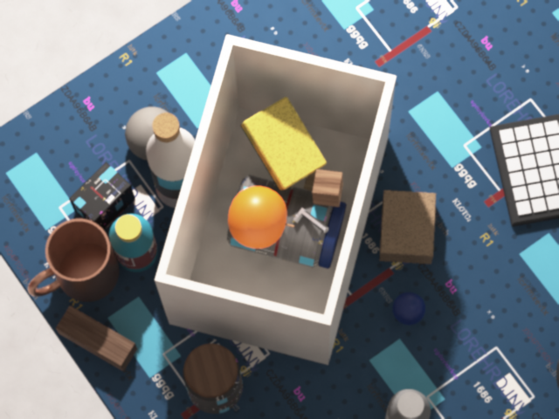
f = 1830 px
**Question:** How far into the scene is the bottle at pixel (134,243), counting from the camera?
a: 1.5 m
b: 3.2 m
c: 4.7 m
d: 2.2 m
**Answer:** d

**Question:** Say the depth of the hex key at pixel (310,219).
a: 8.3 m
b: 4.2 m
c: 2.1 m
**Answer:** c

**Question:** depth of the jar at pixel (212,378)
a: 5.5 m
b: 1.3 m
c: 3.4 m
d: 2.1 m
**Answer:** d

**Question:** If you measured straight from the bottle at pixel (134,243) to the hex key at pixel (310,219) with a ruler, what would you get?
a: 0.5 m
b: 0.2 m
**Answer:** b

**Question:** is the surface at (86,263) more distant from the lens than the surface at (59,354)
a: No
b: Yes
**Answer:** a

